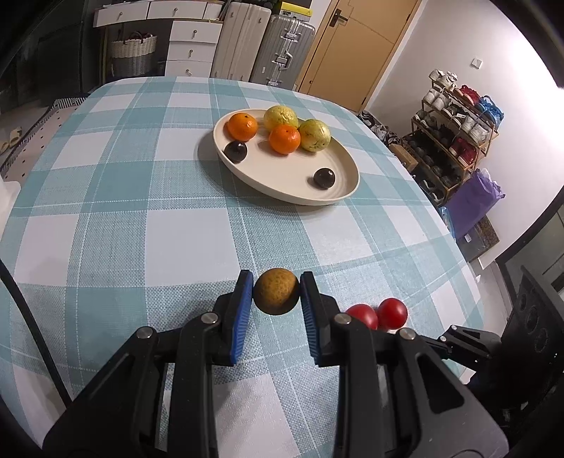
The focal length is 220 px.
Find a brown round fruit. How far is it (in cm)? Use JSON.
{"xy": [276, 295], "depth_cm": 11.6}
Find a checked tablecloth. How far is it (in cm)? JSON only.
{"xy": [141, 218], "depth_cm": 19.1}
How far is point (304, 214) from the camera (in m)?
0.272
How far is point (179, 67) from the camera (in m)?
1.365
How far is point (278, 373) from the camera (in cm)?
14.4
